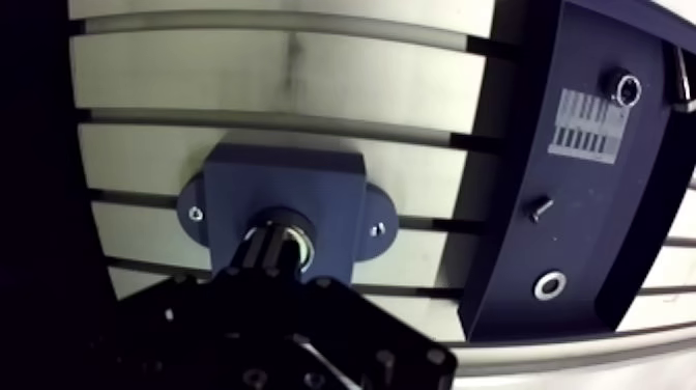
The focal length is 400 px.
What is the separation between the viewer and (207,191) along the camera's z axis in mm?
179

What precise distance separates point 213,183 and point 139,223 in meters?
0.077

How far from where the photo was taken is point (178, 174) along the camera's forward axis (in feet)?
0.662

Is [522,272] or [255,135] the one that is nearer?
[255,135]

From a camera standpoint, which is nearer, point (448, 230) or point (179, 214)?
point (179, 214)

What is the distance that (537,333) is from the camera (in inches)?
9.07

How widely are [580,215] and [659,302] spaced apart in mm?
168

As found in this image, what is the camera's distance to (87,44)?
0.536ft

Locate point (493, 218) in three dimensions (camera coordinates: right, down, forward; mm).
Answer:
(81, 7, 204)

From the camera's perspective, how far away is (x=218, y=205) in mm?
183

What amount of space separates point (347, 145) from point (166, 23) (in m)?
0.113

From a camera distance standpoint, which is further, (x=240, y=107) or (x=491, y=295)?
(x=491, y=295)

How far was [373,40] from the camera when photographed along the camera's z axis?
0.560 feet

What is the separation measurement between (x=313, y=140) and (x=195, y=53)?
73 millimetres

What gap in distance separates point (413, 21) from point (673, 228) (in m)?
0.250

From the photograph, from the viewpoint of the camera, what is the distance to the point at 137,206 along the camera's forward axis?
0.693 ft

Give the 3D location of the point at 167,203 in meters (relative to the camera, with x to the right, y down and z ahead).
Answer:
(-0.102, -0.001, 0.215)

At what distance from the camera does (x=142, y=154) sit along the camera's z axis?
195 mm

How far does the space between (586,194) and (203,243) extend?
22.2 centimetres

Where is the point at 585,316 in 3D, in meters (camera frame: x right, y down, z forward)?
(0.176, 0.081, 0.242)

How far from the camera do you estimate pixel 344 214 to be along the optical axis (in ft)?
0.608
